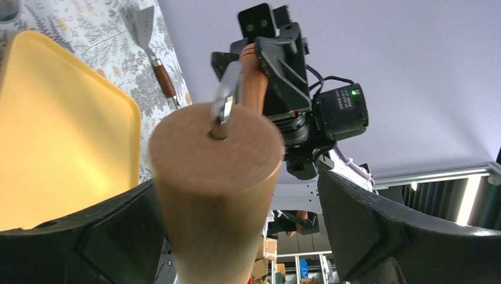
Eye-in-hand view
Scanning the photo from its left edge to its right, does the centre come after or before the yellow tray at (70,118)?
after
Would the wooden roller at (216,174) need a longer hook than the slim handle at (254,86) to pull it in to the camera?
no
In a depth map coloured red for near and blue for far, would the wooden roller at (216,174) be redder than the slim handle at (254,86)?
yes
